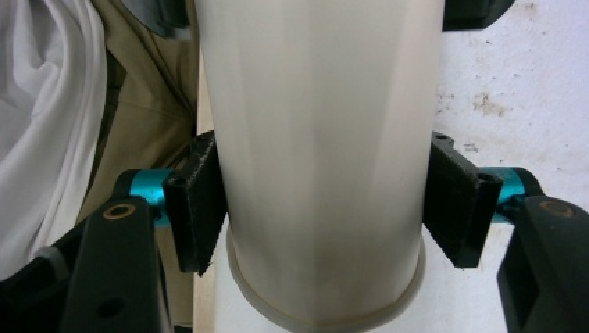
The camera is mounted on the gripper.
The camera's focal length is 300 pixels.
In the real scene, pixel [293, 89] and pixel [527, 232] are separated by 59mm, point to point.
Measured from the camera, pixel [354, 204] is 75mm away.
Straight-line distance, pixel [70, 108] to pixel [291, 299]: 244mm.
The z-distance from the camera to pixel [402, 131] is 71mm.
Looking through the camera, pixel [527, 232] is about 65mm away.
The range from the camera to pixel [291, 299] is 90mm.
Pixel [293, 89] is at a depth of 65mm.
From where the picture was taken, pixel [70, 108] is about 236mm away.
